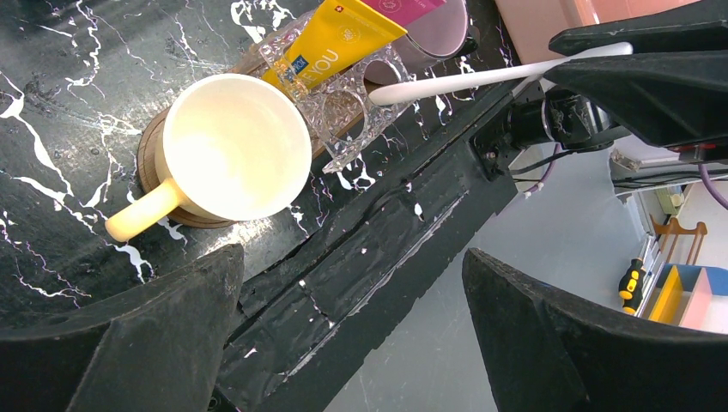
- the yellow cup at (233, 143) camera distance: 0.215m.
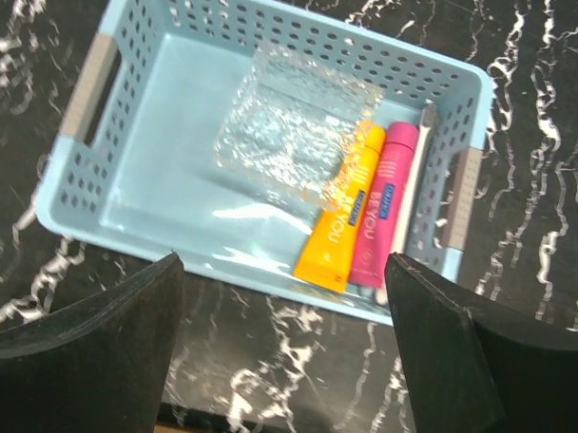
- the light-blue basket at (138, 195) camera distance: 0.363m.
